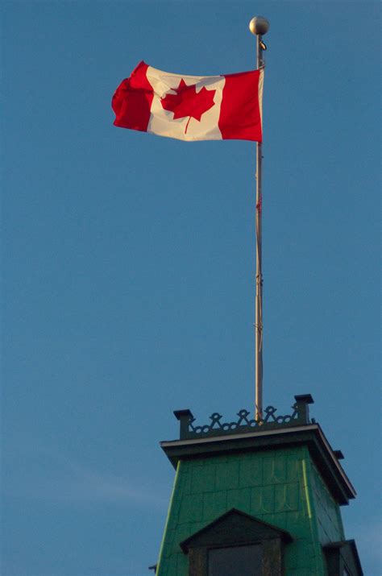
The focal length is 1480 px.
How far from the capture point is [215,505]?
40562 mm

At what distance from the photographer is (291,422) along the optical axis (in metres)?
41.2

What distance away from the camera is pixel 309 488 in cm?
4009

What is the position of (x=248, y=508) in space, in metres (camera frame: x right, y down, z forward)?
(1.56, 5.98, 40.06)

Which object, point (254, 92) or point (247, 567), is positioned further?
point (254, 92)

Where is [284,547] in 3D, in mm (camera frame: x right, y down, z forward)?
(2443, 6812, 38812)

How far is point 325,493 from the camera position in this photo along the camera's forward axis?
42.0m

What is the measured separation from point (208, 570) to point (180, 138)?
48.6 ft

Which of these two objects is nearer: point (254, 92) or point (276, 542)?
point (276, 542)

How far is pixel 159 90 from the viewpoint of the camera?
158 ft

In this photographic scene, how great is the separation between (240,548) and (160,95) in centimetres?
1619

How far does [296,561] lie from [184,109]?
53.0 feet

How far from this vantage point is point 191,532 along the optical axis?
1577 inches

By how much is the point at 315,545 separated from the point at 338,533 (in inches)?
146

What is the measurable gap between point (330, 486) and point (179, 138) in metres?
12.3

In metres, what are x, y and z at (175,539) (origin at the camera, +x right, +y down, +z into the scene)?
(-0.43, 6.83, 40.19)

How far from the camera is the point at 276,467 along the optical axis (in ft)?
134

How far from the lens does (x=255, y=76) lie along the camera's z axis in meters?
47.4

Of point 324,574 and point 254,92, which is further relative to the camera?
point 254,92

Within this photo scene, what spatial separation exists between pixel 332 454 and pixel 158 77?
14.2 m

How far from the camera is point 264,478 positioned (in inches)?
1601
